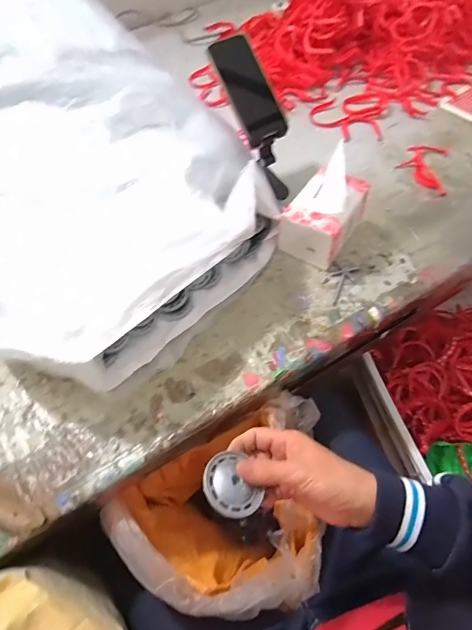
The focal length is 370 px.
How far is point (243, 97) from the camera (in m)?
0.588
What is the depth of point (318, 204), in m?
0.542
